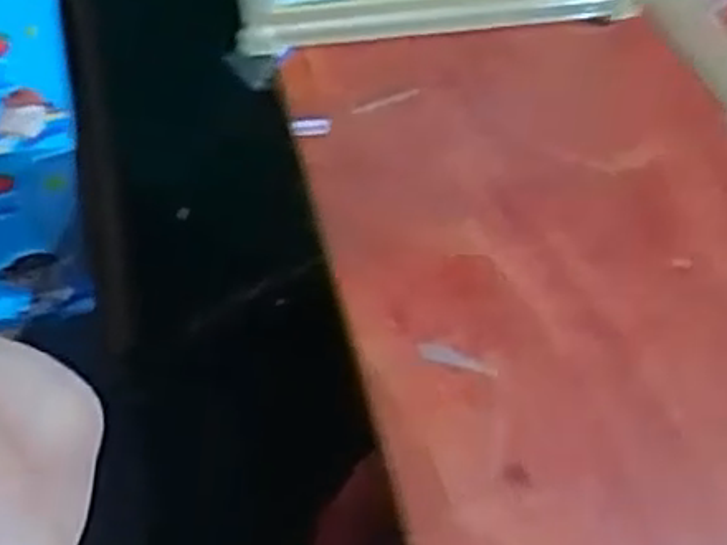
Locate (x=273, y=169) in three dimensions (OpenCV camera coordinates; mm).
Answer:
(-90, -104, 1072)

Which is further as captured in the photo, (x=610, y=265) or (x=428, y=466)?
(x=610, y=265)

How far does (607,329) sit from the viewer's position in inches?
13.12

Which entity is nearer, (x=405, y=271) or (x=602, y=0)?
(x=405, y=271)

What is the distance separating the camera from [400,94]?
366 mm

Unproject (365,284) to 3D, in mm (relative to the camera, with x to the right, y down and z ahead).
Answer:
(1, 4, 333)

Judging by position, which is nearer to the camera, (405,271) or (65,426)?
(65,426)

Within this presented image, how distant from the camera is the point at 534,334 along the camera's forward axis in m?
0.330

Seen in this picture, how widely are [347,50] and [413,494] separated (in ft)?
0.512

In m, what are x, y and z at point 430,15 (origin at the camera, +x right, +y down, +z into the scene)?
(0.023, -0.090, 0.374)

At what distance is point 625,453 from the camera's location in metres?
0.317

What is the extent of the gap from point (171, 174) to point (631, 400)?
82.5 centimetres

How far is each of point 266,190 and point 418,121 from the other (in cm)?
72.6

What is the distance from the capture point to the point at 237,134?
108.7 centimetres

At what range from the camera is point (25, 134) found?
1.645ft

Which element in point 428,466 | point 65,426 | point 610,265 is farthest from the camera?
point 610,265

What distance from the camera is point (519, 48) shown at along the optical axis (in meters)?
0.382

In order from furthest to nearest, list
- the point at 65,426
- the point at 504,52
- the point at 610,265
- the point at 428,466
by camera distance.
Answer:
1. the point at 504,52
2. the point at 610,265
3. the point at 428,466
4. the point at 65,426

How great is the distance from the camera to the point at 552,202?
0.347 metres

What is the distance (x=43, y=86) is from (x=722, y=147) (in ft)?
1.035

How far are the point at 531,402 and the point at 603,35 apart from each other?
141 mm

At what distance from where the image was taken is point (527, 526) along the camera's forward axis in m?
0.304

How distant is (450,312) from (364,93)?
0.085m
